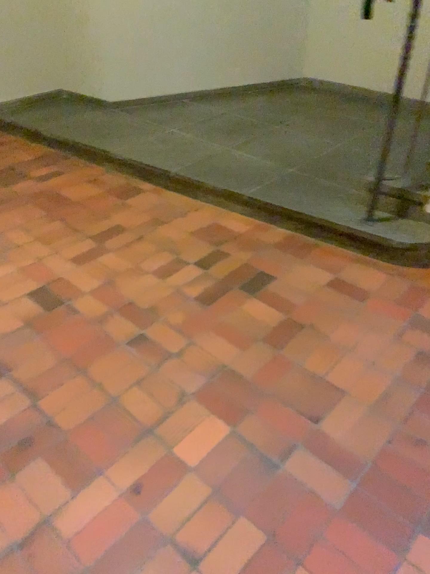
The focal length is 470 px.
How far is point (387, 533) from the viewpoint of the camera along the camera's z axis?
4.44ft

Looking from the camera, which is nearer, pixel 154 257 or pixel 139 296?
pixel 139 296

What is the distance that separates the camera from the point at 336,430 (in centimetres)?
163

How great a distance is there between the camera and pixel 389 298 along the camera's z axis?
220cm

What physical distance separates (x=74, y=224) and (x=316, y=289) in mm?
1454

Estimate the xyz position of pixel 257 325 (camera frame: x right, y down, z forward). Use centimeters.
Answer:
(19, 19, 206)

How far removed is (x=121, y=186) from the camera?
10.4 feet

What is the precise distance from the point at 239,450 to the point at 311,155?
2.25 m

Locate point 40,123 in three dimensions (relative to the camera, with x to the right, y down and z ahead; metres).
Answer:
(-1.39, -1.26, 3.81)

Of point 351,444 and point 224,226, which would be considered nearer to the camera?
point 351,444

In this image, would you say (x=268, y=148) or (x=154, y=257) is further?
(x=268, y=148)

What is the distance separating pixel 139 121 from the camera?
3.79 metres

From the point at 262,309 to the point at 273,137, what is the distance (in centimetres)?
181

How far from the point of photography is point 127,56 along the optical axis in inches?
153

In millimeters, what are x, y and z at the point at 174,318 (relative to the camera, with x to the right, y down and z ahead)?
(-175, 166, 2105)

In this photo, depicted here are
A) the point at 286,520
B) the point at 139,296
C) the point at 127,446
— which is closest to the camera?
the point at 286,520

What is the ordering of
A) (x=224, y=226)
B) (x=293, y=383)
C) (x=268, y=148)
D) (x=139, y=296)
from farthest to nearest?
1. (x=268, y=148)
2. (x=224, y=226)
3. (x=139, y=296)
4. (x=293, y=383)

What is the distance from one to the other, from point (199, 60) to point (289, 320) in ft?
9.55

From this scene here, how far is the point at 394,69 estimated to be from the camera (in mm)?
3982

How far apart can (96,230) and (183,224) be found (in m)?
0.50

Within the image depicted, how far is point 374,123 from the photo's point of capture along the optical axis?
3.76 m

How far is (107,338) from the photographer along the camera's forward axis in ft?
6.56

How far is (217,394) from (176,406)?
0.16 metres
